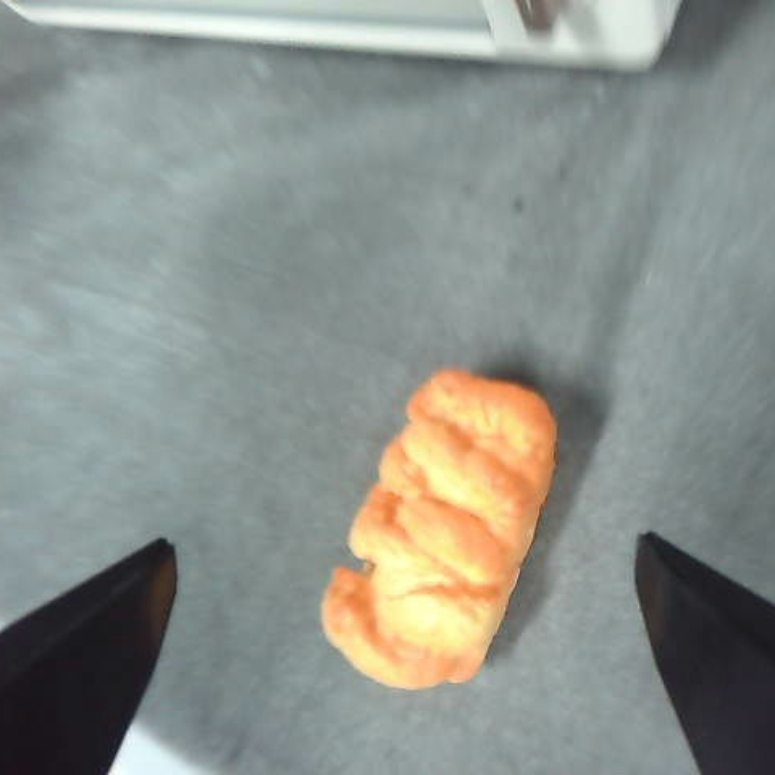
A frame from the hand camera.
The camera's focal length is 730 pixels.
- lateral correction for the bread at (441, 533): right
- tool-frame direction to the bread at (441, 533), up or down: down
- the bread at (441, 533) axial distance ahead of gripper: 3.7 in
